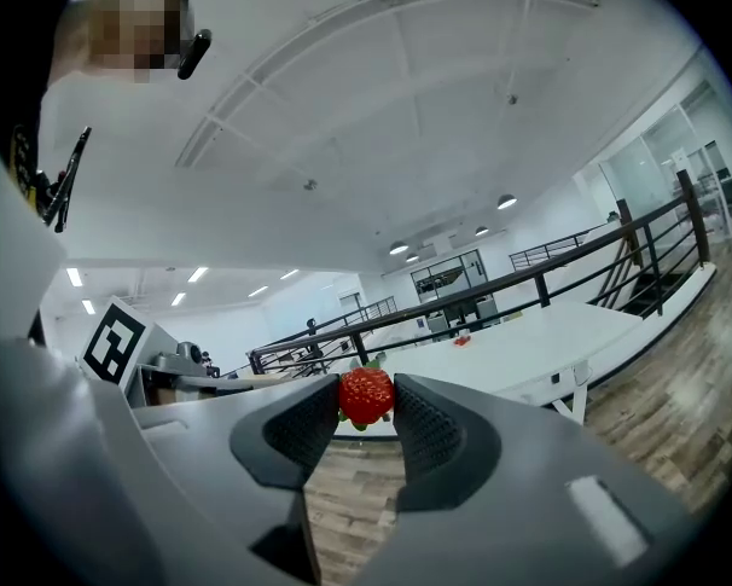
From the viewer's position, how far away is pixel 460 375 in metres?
0.693

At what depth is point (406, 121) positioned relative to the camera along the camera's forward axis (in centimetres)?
235.7

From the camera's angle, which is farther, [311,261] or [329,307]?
[329,307]

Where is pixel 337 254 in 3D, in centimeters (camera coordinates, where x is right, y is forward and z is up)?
(-74.4, 467.8, 101.0)

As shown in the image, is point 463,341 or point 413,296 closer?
point 463,341

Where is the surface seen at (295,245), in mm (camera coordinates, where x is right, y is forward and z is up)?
(-1377, 3365, 913)

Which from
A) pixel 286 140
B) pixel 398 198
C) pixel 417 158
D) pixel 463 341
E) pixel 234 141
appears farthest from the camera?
pixel 398 198

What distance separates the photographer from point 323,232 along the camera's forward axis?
4.147m

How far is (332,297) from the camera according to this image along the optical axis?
627.2 centimetres

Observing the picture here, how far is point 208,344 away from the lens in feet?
17.759

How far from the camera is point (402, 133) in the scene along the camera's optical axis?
2.611m

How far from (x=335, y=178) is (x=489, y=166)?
4235 millimetres

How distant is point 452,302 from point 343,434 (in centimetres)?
151.7

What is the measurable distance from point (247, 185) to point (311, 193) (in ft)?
4.267

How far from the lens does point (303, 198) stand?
344.5 centimetres

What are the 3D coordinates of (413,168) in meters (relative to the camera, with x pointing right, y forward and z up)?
(1.087, 3.592, 2.827)

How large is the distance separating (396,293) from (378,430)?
6.086m

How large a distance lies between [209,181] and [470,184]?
20.632 ft

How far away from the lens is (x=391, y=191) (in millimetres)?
4199

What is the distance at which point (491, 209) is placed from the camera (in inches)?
231.27

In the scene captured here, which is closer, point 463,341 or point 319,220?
point 463,341

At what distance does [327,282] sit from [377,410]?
6.344 metres

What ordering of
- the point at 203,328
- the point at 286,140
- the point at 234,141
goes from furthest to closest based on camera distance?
the point at 203,328, the point at 286,140, the point at 234,141
